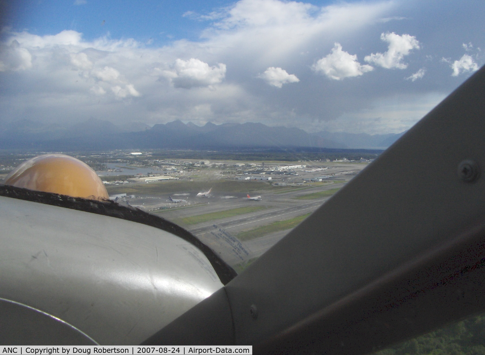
1. What's the span of the orange dome along its longest direction? Give it in cm. Leave out the unit.
9.0
